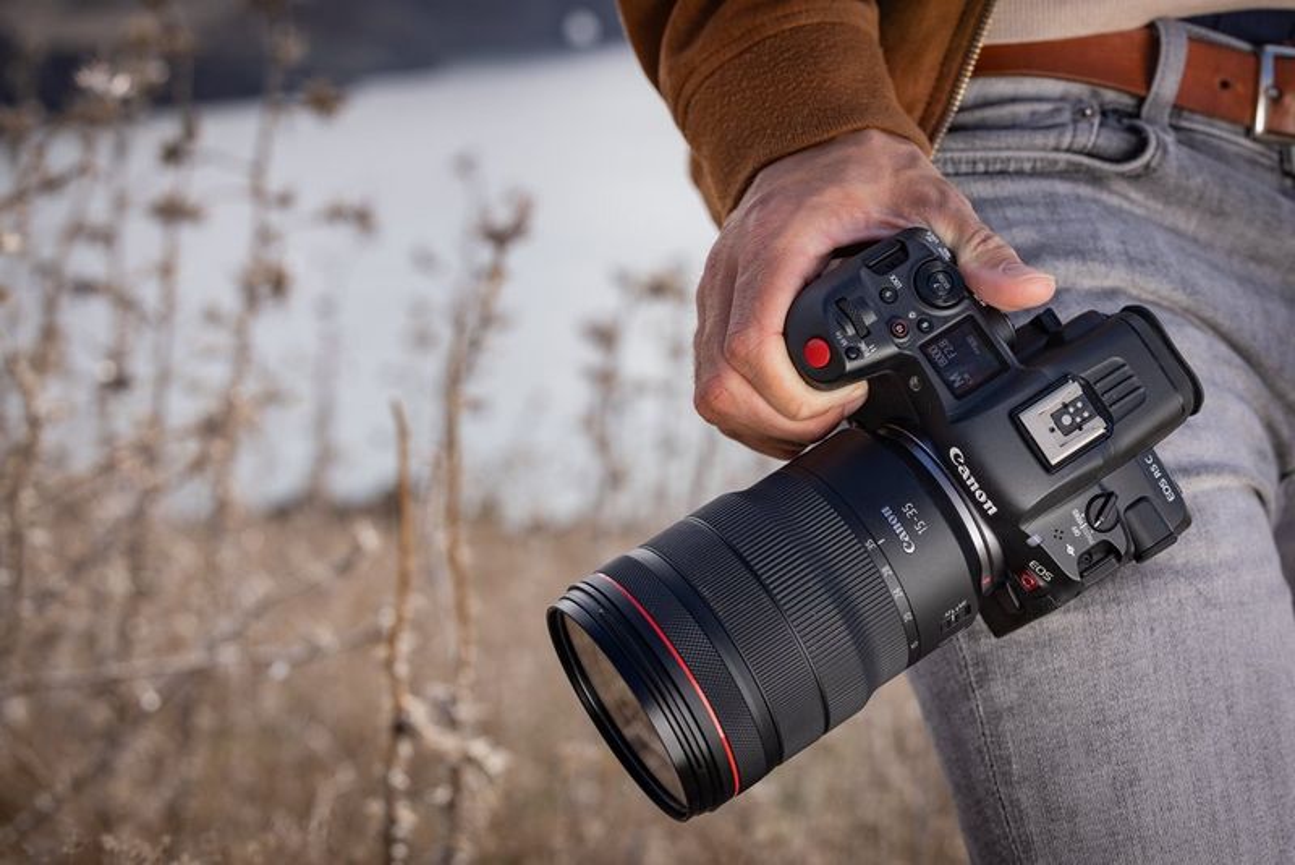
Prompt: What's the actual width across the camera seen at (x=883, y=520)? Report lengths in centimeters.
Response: About 13 cm.

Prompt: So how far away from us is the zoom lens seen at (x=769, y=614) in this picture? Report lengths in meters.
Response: Looks like 0.65 m.

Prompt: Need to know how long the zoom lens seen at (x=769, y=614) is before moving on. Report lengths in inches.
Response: I'd guess 6 in.

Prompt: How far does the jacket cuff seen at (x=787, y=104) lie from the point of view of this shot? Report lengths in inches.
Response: Roughly 27 in from the viewpoint.

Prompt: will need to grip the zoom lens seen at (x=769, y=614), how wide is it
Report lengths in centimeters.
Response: Just about 9 cm.

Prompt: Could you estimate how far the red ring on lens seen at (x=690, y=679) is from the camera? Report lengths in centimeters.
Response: 64 cm or so.

